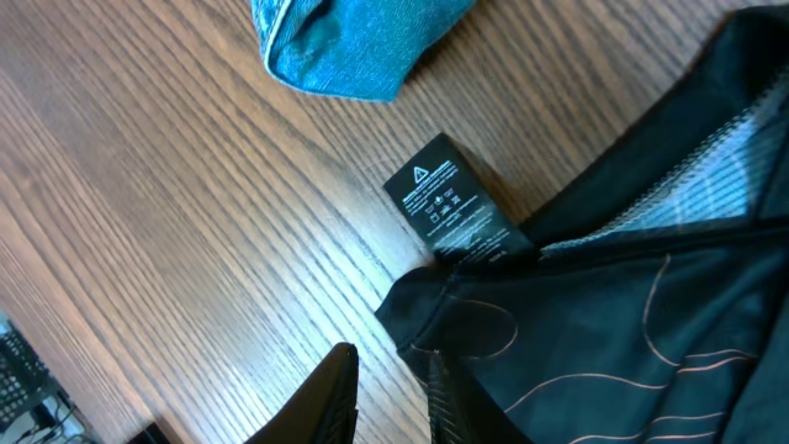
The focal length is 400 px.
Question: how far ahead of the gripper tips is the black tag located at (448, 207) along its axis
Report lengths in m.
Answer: ~0.058 m

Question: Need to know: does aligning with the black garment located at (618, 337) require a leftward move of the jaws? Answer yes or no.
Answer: No

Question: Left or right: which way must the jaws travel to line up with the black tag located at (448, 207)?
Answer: Right

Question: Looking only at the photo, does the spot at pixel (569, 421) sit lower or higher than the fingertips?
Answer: Lower

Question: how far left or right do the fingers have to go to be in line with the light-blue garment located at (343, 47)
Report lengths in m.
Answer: Left: 0.015 m

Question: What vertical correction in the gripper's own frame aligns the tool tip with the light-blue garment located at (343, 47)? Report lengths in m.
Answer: Up: 0.067 m

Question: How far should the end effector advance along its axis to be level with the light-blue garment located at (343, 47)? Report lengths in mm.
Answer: ~58 mm

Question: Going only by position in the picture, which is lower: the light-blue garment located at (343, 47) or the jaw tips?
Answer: The jaw tips

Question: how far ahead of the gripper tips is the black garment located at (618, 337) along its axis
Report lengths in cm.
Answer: ~2.7 cm

